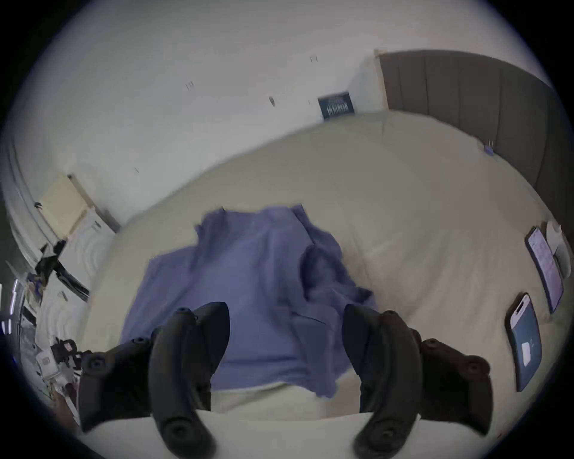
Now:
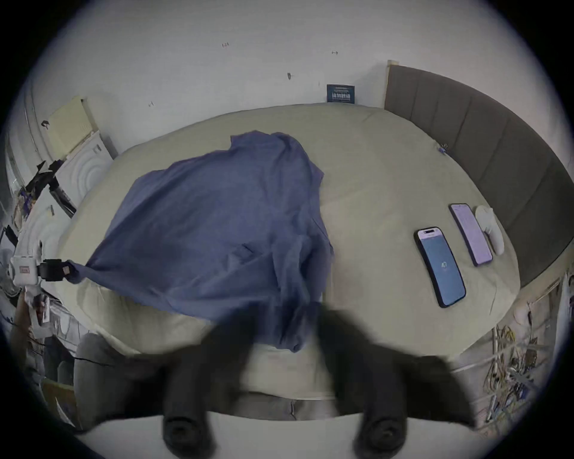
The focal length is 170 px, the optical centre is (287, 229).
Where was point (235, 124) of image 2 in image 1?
[224, 181]
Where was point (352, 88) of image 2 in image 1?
[347, 95]
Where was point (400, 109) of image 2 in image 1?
[411, 104]
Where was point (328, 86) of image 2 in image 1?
[320, 101]
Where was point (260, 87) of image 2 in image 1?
[244, 125]
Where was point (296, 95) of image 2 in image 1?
[286, 123]
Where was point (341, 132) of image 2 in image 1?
[363, 162]
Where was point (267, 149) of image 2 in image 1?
[264, 232]
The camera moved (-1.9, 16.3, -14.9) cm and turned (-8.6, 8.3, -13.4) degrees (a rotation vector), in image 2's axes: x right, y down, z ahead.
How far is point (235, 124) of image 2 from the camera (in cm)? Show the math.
Same point in image 1: (224, 181)
Lens distortion: too large to triangulate
Depth by eye ≈ 66.0 cm
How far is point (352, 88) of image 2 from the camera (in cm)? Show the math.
Same point in image 1: (347, 95)
Lens distortion: too large to triangulate
Depth by eye ≈ 74.4 cm
